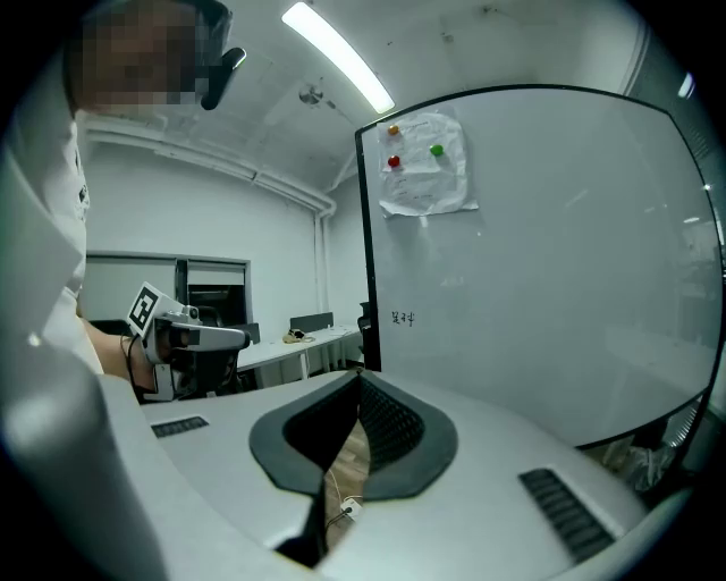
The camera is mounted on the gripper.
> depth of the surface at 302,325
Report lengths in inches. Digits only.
89.3
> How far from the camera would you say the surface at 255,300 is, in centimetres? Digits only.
198.3
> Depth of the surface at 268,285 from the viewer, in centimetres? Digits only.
214.6
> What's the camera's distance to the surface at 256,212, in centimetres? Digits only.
201.6
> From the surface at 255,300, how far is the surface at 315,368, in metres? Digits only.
1.379
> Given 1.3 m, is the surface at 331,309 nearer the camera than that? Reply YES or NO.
NO
